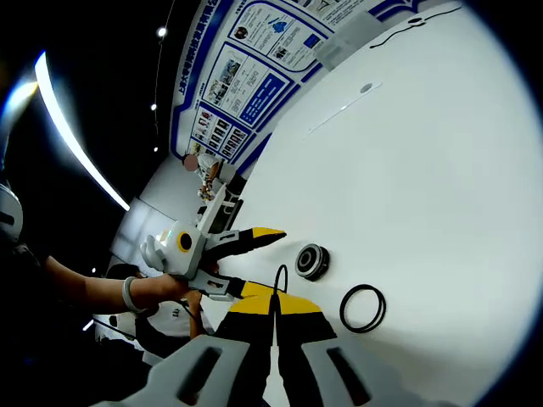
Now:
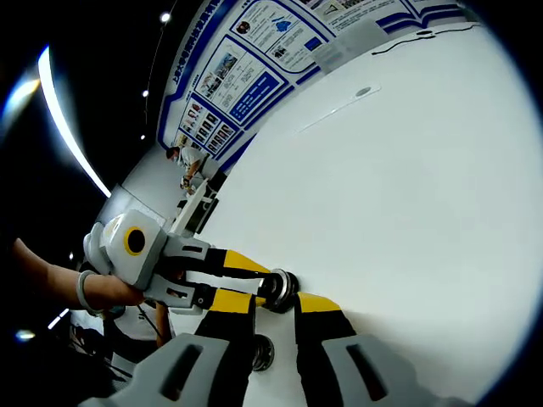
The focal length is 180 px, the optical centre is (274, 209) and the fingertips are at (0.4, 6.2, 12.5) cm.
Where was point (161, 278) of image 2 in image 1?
[203, 272]
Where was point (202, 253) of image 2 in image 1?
[235, 236]
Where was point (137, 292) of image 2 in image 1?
[184, 283]
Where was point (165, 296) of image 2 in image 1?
[205, 286]
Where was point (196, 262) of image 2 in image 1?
[232, 244]
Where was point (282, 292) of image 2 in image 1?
[315, 263]
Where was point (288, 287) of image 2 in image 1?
[320, 259]
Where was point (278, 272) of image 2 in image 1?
[312, 246]
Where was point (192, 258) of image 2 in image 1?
[229, 242]
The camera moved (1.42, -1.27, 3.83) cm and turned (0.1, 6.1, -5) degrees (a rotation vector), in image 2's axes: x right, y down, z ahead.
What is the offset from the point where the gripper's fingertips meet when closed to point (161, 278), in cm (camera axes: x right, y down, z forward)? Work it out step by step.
Same point in image 1: (203, 272)
Lens distortion: too large to triangulate
Depth by eye ≈ 15.3 cm
Right of the camera ≈ -12.0 cm
Down from the camera ≈ 7.3 cm
Offset = (right, down, depth) − fingertips = (-12.0, 7.3, 15.3) − (0.4, 6.2, 12.5) = (-12.4, 1.1, 2.8) cm
Between the fingers? no
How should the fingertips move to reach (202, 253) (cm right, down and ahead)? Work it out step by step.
Same point in image 1: (235, 236)
Lens distortion: too large to triangulate
Depth by eye ≈ 17.3 cm
Right of the camera ≈ -7.6 cm
Down from the camera ≈ 4.6 cm
Offset = (right, down, depth) − fingertips = (-7.6, 4.6, 17.3) − (0.4, 6.2, 12.5) = (-8.0, -1.6, 4.8) cm
Between the fingers? no
